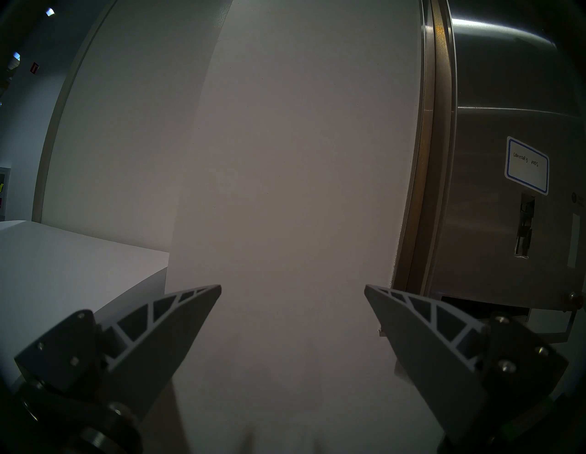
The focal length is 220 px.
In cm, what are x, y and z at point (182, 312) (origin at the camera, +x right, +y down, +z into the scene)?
(-4.2, 3.2, 8.1)

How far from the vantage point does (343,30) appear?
0.836ft

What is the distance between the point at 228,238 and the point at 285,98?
17.4 centimetres

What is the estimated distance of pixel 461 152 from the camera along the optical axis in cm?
26.1

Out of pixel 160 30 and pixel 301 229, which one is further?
pixel 160 30

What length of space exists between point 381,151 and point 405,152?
32 mm

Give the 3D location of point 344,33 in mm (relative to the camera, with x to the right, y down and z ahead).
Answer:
(68, -255, 255)

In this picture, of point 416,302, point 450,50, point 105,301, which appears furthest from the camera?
point 450,50

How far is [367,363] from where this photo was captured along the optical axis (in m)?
0.300

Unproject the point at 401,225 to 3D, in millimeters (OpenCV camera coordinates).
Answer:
(143, -4, 286)

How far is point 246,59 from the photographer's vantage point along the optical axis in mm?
237

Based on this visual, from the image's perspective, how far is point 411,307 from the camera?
81 mm

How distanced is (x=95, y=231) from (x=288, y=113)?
1.669 ft

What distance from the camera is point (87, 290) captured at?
0.710ft

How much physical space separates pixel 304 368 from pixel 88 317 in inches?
11.27

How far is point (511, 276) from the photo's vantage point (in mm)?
306

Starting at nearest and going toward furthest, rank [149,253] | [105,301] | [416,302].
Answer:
[416,302] < [105,301] < [149,253]

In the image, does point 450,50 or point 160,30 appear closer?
point 450,50

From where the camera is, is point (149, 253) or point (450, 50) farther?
point (149, 253)

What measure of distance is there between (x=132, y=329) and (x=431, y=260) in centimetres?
29.3

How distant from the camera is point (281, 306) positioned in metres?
0.267

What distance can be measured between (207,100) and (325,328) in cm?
31.1

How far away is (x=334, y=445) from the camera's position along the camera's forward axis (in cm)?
30.1
